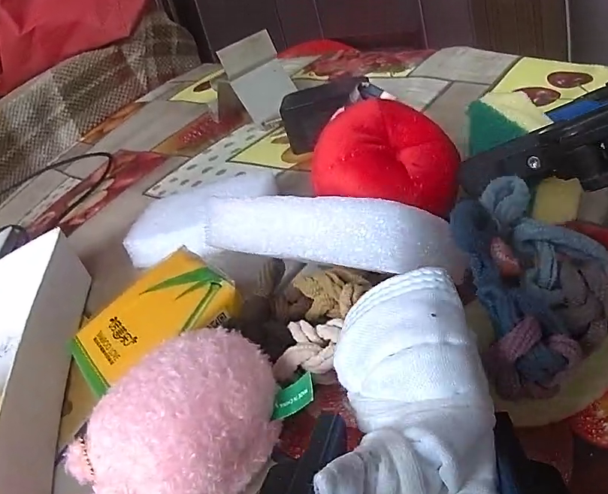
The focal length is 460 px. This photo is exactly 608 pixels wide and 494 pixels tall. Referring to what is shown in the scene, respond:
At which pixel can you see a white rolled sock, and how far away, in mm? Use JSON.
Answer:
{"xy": [417, 396], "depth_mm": 93}

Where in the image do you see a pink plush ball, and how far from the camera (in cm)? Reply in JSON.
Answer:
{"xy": [176, 434], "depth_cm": 11.6}

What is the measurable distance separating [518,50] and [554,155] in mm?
432

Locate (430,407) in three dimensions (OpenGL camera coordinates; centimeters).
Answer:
(2.6, -3.3, -9.0)

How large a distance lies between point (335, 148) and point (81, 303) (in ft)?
0.569

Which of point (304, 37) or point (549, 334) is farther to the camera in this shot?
point (304, 37)

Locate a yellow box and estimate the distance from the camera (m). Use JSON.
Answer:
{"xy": [154, 313], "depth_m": 0.182}

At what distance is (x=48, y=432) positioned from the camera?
6.90 inches

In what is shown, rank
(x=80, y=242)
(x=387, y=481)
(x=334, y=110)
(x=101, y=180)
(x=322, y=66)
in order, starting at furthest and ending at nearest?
(x=322, y=66)
(x=101, y=180)
(x=80, y=242)
(x=334, y=110)
(x=387, y=481)

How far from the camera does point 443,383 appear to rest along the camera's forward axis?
0.304 feet

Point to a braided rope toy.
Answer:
(537,291)

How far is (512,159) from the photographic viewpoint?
152 mm

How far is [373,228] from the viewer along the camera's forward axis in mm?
137

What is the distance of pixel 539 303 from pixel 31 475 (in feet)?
0.655

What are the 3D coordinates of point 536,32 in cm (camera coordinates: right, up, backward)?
(24.8, 26.0, -44.8)

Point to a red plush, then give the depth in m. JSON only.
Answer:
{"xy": [383, 156], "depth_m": 0.189}

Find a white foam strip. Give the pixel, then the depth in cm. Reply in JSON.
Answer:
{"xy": [327, 234], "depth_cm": 14.1}

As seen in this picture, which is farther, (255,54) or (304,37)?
(304,37)

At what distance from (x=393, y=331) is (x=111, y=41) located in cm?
72.7

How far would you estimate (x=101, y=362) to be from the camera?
17.1 centimetres

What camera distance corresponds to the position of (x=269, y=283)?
189 millimetres

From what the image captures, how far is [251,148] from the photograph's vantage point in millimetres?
370

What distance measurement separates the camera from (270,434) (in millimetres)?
132
